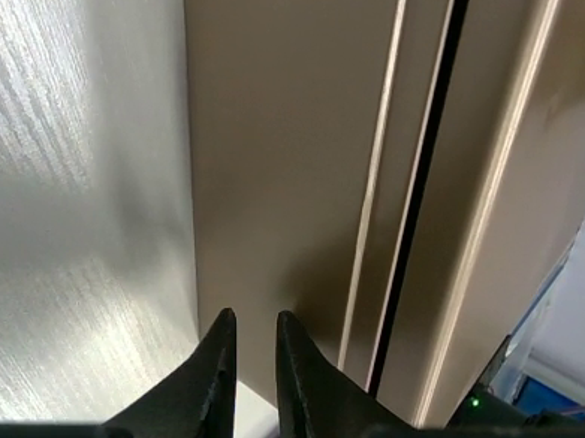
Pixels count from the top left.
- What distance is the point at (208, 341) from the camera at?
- 11.5 centimetres
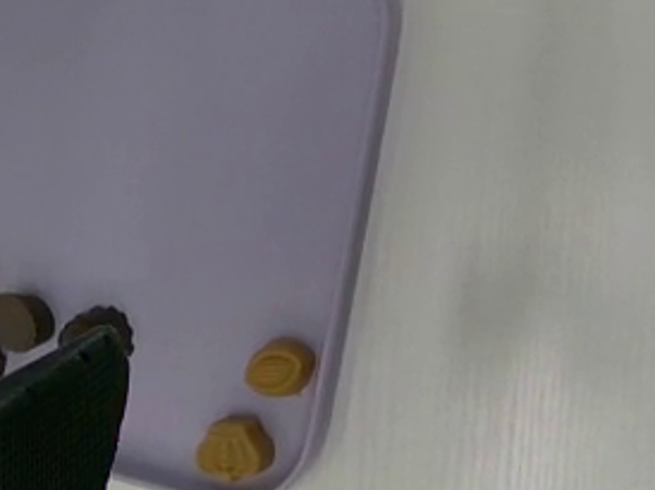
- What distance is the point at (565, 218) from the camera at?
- 33.0 centimetres
